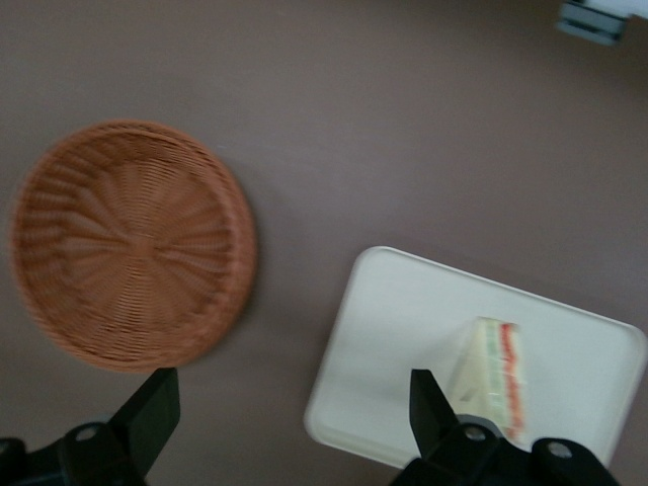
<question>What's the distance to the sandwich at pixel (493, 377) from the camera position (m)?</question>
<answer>Somewhere near 0.458 meters.</answer>
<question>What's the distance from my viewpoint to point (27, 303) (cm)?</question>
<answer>It's roughly 46.2 centimeters from the lens.</answer>
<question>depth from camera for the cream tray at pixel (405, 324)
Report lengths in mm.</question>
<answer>Roughly 501 millimeters from the viewpoint.</answer>
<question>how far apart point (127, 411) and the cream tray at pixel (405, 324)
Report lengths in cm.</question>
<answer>Somewhere around 42.0 centimeters.</answer>
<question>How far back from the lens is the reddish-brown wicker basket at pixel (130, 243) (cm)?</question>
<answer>Close to 49.8 centimeters.</answer>
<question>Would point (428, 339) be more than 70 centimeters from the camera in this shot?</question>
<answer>no</answer>
